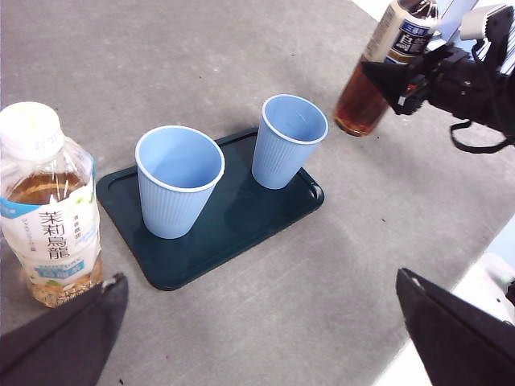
- What is the camera-relative position of the blue cup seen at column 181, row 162, in mm, with the axes x right, y down, z forward?
= (-89, -34, 397)
- How far is the bottle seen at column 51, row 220 from the closed-fingertip point along each camera axis (x right, y down, z forward)? Report x, y, z in mm, measured from the fingertips.
= (-134, -13, 108)
